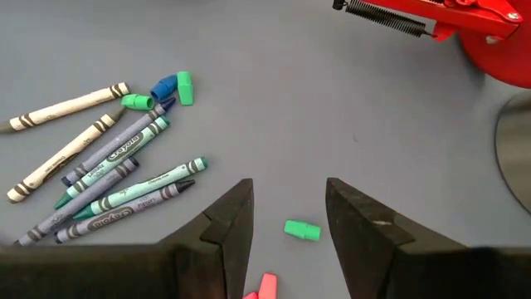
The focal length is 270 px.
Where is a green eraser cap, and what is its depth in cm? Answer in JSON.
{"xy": [301, 229], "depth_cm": 18.4}
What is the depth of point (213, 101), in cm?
20.8
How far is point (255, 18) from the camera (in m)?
0.231
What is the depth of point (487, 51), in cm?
21.9
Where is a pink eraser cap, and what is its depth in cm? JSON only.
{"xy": [268, 286], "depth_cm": 17.5}
